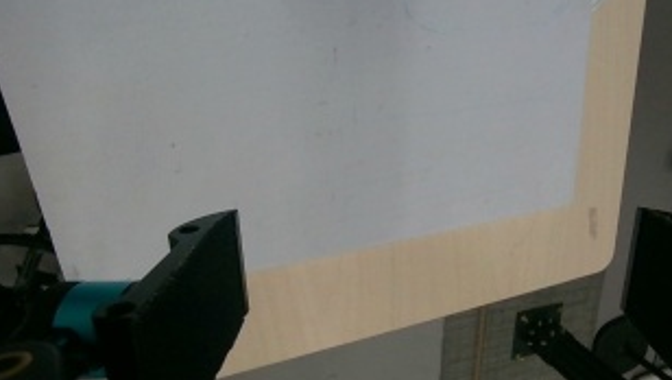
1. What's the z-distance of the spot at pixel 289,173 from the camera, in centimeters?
It's 40.8 centimeters away.
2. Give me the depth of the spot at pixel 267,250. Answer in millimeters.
Somewhere near 426 millimeters.
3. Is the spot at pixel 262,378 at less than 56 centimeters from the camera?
No
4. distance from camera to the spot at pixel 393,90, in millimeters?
Its depth is about 408 millimeters.
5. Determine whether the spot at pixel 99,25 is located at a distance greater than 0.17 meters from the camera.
Yes
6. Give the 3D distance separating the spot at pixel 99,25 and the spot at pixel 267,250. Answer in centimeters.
Estimated: 21.1 centimeters.
